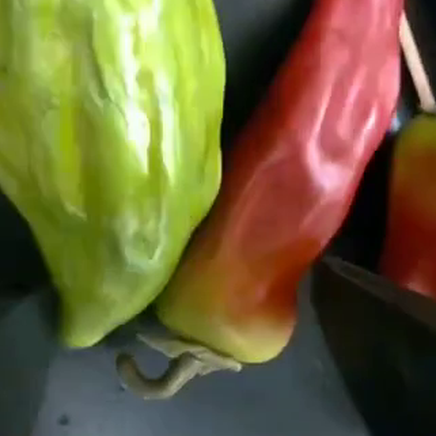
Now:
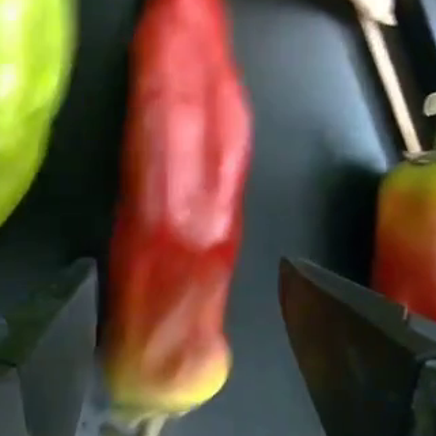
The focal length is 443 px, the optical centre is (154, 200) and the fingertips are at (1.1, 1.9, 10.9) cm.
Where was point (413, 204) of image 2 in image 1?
[434, 164]
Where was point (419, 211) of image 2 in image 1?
out of view
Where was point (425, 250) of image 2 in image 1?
out of view
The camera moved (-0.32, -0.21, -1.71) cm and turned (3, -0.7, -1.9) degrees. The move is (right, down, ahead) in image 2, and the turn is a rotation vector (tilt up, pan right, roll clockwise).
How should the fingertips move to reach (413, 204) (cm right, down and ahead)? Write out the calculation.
In image 1: (434, 164)
Lens distortion: small
Without the rotation = (434, 164) rotated by (-3, 0.7, 1.9) degrees = (442, 197)
Disparity in x = 442 - 413 = 29 px
Pixels from centre = 442 - 154 = 288 px
Depth = (focal length · move right - pixels from centre · move ahead) / disparity = (443 · (-0.32) - 288 · (-1.71)) / 29 = (-141.76 - (-492.48)) / 29 = 350.72 / 29 = 12.1 cm
Right of the camera = (x - centre x) · depth / focal length = (413 - 154) · 12.1 / 443 = 7.1 cm
Down from the camera = (y - centre y) · depth / focal length = (204 - 200) · 12.1 / 443 = 0.1 cm
From the fingertips = (right, down, depth) - fingertips = (7.1, 0.1, 12.1) - (1.1, 1.9, 10.9) = (6.0, -1.8, 1.2) cm
Is that point where the fingertips would close? no
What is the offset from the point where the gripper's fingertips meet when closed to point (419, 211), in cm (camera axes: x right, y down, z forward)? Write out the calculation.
In image 1: out of view, so can't triangulate
Depth ≈ 12.6 cm
Right of the camera = (x - centre x) · depth / focal length = (419 - 154) · 12.6 / 443 = 7.5 cm
Down from the camera = (y - centre y) · depth / focal length = (211 - 200) · 12.6 / 443 = 0.3 cm
From the fingertips = (right, down, depth) - fingertips = (7.5, 0.3, 12.6) - (1.1, 1.9, 10.9) = (6.4, -1.6, 1.7) cm
Is that point where the fingertips would close? no
